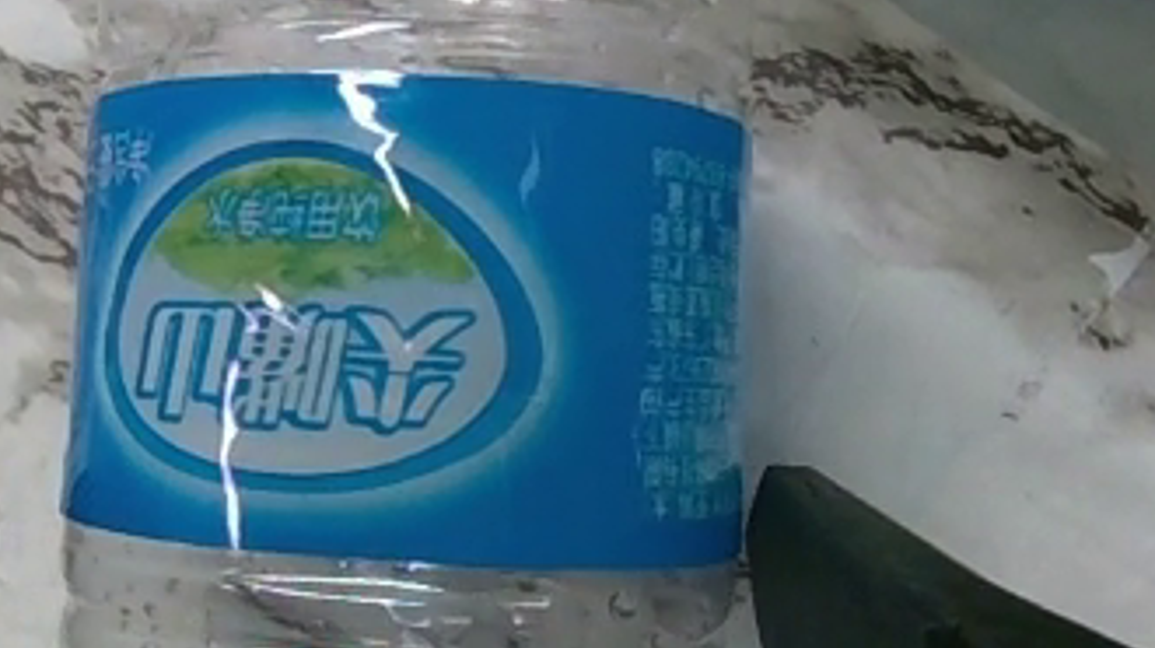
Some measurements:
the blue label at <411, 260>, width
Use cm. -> About 3.7cm.
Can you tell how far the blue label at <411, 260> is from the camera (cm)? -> 11.8cm.
